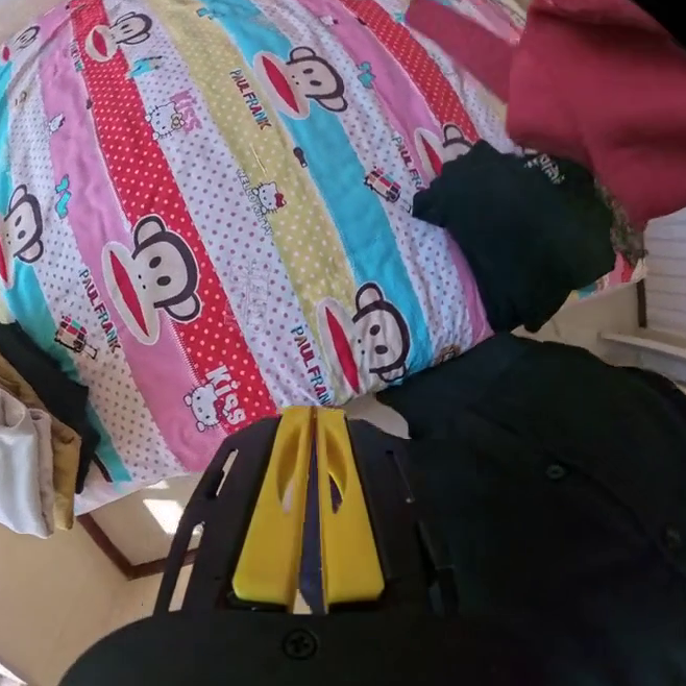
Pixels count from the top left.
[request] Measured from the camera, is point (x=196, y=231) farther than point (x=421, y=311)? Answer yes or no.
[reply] No.
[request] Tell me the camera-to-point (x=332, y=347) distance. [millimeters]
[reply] ~532 mm.
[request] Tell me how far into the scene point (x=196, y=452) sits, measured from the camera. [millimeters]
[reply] ~481 mm.
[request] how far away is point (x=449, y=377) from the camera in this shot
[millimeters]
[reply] ~541 mm.
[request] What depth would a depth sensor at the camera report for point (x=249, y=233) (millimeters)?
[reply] ~483 mm.
